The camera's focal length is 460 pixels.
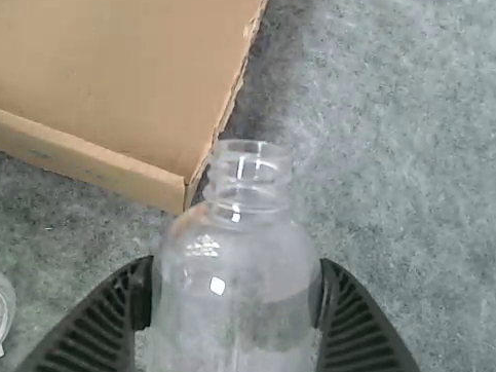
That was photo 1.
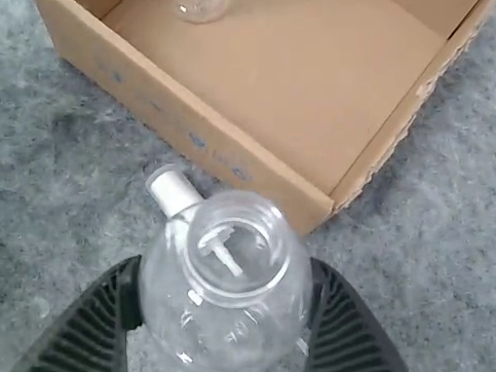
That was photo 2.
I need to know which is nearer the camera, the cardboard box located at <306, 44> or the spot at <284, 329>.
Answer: The spot at <284, 329>.
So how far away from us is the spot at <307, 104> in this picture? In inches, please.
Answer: Approx. 9.5 inches.
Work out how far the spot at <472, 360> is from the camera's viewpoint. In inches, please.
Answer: Approx. 8.3 inches.
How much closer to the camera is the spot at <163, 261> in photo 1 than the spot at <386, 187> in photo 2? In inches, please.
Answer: 4.4 inches.
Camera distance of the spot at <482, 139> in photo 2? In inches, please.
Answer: Approx. 9.8 inches.
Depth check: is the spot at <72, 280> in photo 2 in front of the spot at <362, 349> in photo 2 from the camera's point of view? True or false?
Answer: False.
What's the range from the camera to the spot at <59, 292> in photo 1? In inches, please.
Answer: Approx. 7.6 inches.
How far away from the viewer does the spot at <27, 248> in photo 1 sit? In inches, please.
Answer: Approx. 7.7 inches.
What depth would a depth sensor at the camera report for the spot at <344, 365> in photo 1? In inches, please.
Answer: Approx. 3.7 inches.
